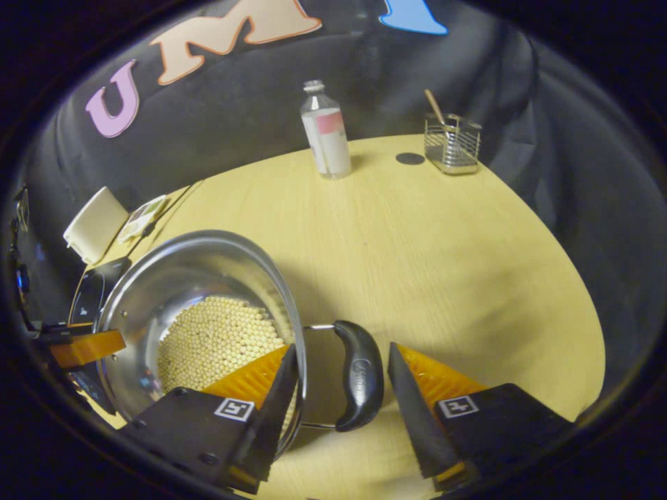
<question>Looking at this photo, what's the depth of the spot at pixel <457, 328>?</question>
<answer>0.164 metres</answer>
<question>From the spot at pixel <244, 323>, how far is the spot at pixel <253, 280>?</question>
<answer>0.059 metres</answer>
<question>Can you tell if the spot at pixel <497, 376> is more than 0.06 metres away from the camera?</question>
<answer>yes</answer>
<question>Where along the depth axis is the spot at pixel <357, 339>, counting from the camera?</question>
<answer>0.118 metres</answer>
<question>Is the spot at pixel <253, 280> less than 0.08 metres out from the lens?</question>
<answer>no</answer>
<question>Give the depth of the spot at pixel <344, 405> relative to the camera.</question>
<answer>0.140 metres</answer>
